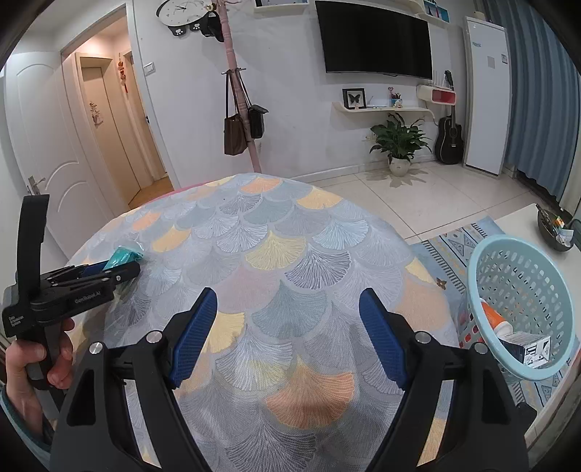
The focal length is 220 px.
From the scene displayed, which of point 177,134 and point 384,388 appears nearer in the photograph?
point 384,388

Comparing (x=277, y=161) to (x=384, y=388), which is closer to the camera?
(x=384, y=388)

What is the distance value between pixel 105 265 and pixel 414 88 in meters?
2.305

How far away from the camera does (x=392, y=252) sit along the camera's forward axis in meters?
0.187

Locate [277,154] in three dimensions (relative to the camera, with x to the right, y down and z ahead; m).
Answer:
(-0.098, -0.638, 1.666)

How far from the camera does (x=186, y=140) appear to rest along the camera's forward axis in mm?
1439

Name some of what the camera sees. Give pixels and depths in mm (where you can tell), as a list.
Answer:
- patterned rug (454,240): 603 mm
- orange-and-white tube (496,320)
- teal bag (125,256): 204 mm
- small carton (527,347)
- dark bowl (552,232)
- light blue perforated basket (483,254)

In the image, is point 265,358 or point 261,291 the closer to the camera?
point 265,358

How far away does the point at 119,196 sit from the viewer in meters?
1.865

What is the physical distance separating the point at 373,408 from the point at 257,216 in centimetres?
22.3

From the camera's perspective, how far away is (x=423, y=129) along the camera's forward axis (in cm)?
172.2

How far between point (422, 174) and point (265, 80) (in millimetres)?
1540

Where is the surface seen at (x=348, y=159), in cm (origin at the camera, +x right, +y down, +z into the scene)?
(49.3, -65.3, 179.7)

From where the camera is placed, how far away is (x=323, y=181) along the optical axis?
1.830 m

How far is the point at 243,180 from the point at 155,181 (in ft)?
10.160

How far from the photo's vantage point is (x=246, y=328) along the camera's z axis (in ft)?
0.523

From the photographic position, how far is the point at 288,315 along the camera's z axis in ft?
0.536

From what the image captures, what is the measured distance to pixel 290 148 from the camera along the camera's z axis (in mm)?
1652
